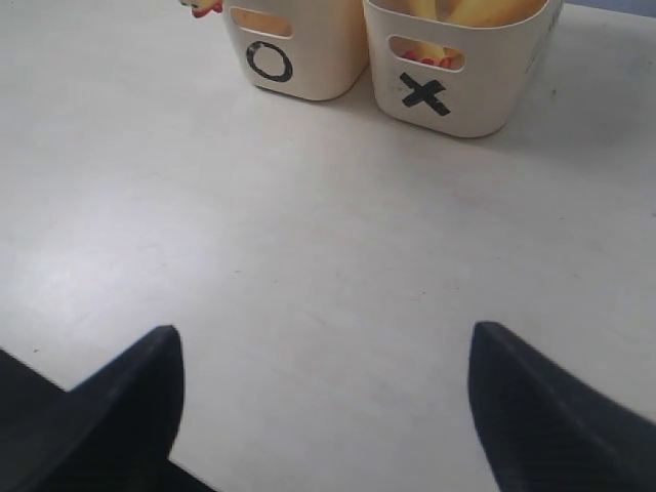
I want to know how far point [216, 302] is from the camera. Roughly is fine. around 47 cm
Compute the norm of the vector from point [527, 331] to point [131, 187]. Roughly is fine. around 43 cm
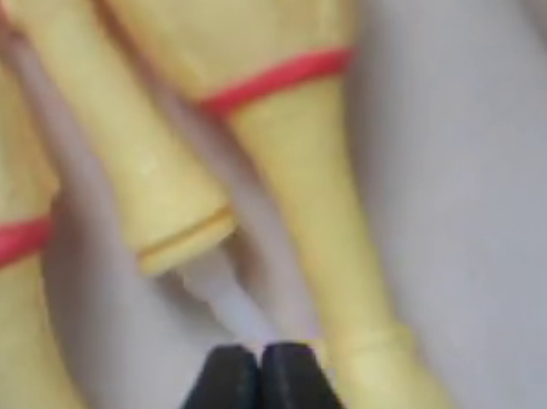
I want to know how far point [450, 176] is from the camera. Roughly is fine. around 32 cm
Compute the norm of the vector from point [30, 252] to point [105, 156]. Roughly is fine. around 4 cm
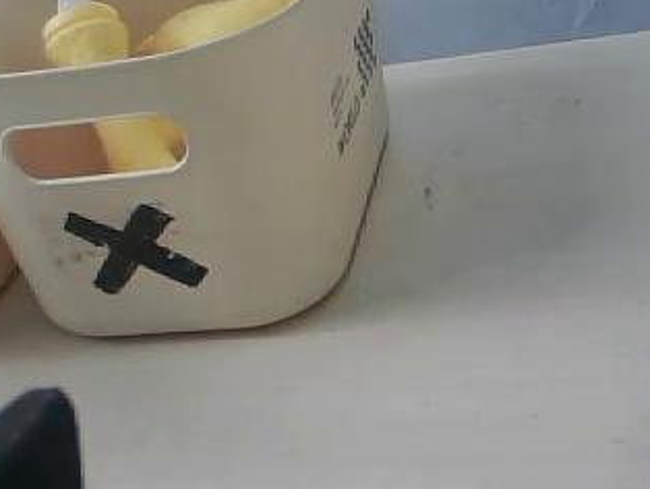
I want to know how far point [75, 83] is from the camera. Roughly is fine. around 39 cm
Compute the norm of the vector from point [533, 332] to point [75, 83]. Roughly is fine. around 21 cm
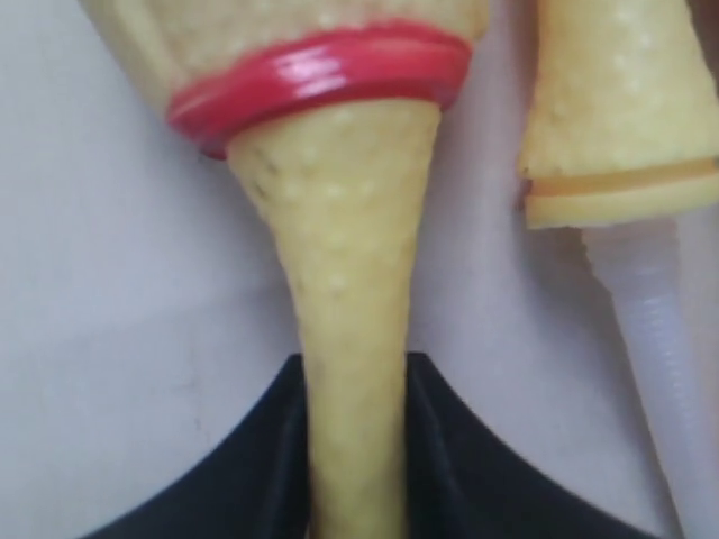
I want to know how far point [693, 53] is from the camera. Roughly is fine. around 10 cm
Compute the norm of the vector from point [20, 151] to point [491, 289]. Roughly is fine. around 12 cm
